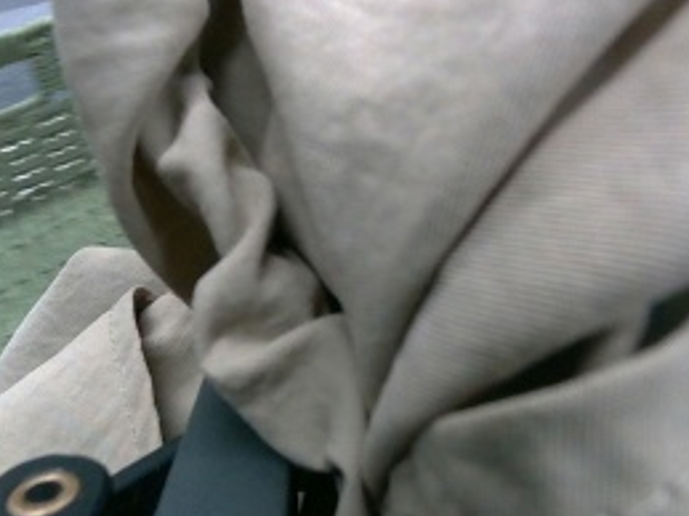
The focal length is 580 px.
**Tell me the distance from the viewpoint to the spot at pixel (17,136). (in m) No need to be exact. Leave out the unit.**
0.34

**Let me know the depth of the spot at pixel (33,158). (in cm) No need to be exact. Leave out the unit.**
36

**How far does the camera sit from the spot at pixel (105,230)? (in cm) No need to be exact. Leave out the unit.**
37

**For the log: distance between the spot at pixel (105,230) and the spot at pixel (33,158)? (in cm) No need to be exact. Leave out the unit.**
6

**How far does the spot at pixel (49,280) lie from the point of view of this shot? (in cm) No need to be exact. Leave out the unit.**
35

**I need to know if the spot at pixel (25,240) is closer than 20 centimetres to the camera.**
no

